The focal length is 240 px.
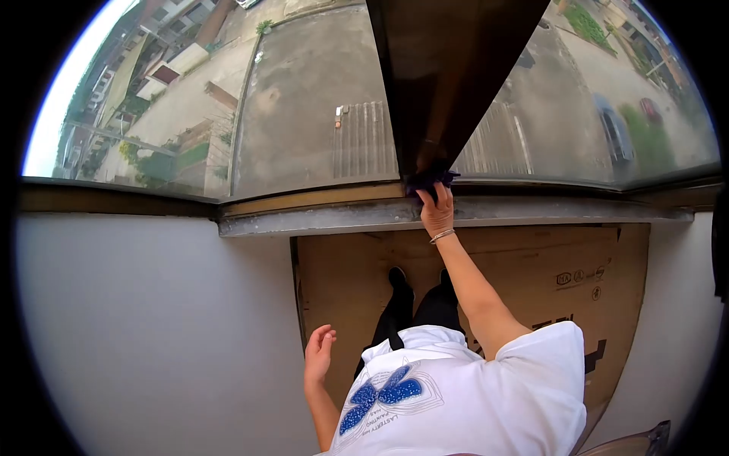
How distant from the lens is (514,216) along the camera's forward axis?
0.654 meters

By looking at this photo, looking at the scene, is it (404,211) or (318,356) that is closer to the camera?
(318,356)

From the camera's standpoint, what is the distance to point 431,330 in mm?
524

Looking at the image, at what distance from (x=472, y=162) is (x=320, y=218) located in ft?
14.410

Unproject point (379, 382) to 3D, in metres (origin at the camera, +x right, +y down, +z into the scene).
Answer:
(0.009, 0.243, 0.355)

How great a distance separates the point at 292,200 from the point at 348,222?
20.1cm

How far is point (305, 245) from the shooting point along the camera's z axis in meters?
1.434

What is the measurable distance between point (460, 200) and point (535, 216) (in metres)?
0.283

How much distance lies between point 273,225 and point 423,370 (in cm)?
65.4

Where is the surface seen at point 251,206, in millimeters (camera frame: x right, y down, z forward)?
(-434, -126, 744)

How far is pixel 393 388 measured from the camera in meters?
0.289

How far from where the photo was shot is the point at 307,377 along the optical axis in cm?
40.1

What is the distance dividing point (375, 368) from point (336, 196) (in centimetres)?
49.4

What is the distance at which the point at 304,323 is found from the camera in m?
1.437

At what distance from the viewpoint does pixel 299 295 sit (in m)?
1.438

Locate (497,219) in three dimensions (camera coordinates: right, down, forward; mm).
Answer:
(392, -71, 667)

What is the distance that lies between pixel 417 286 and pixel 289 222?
0.906 metres

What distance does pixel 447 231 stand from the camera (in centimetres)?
51.2

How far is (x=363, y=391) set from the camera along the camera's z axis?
1.133 ft
